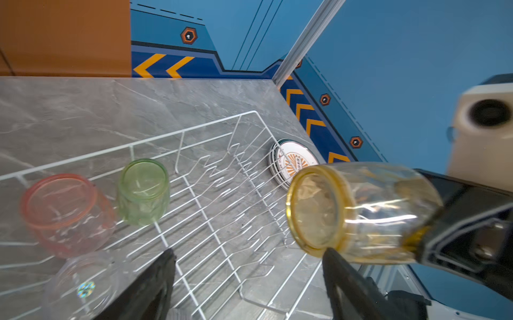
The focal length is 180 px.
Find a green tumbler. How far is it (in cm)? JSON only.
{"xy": [143, 186], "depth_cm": 25.2}
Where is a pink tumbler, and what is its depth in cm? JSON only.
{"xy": [68, 214], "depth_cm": 20.2}
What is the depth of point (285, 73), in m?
0.807
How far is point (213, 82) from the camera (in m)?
0.606
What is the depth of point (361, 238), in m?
0.128
